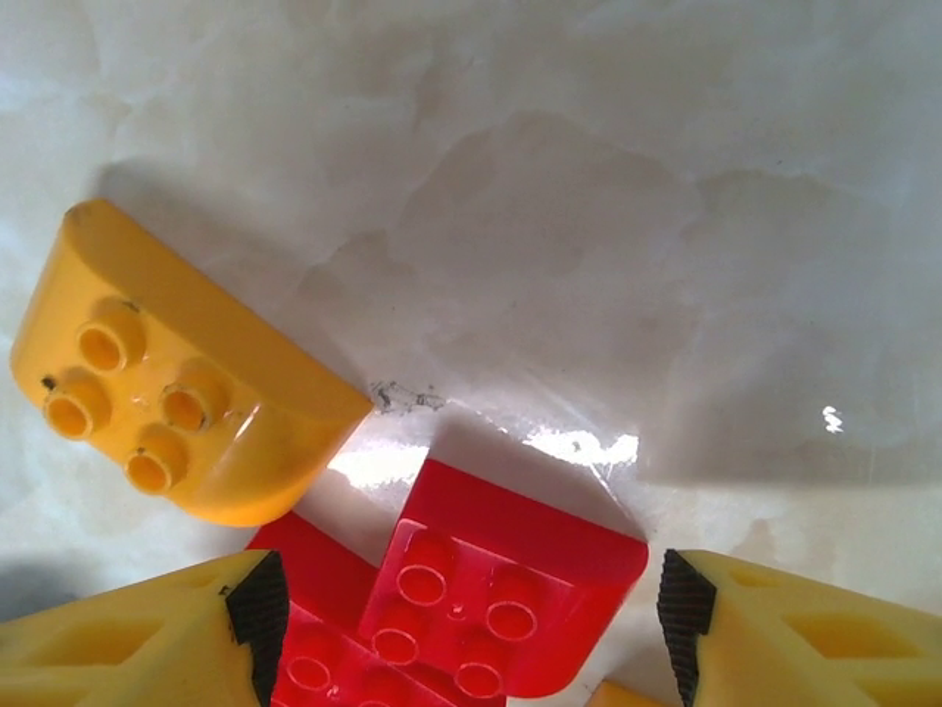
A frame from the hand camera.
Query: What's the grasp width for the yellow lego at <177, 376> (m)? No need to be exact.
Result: 0.04
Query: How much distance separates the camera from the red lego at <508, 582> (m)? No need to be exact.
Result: 0.10
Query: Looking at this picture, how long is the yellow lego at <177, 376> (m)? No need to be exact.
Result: 0.06
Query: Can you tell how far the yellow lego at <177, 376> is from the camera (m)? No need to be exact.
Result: 0.09
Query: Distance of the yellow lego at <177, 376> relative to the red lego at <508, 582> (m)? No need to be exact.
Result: 0.07
